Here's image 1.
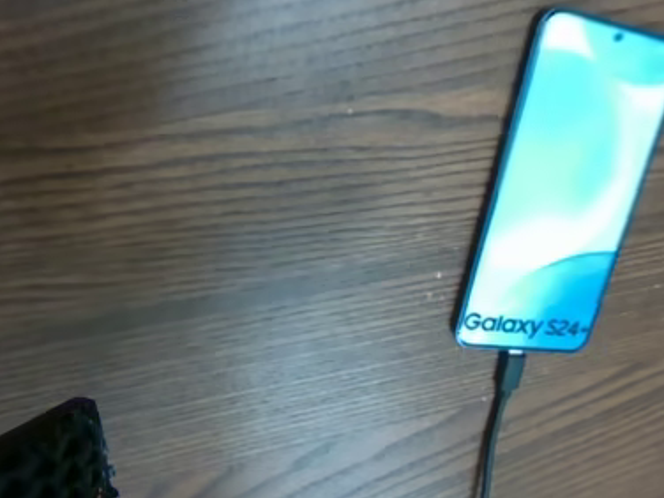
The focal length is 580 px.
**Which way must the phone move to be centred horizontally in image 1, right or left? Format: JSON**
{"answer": "left"}

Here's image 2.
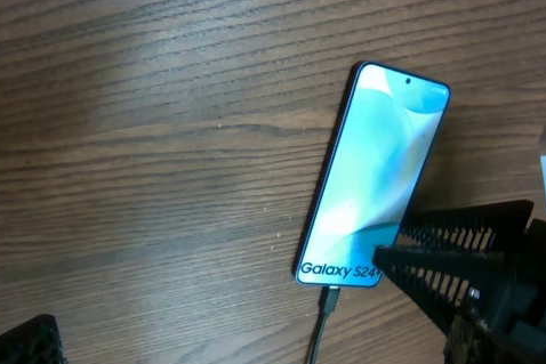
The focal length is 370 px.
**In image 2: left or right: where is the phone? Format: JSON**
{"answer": "right"}

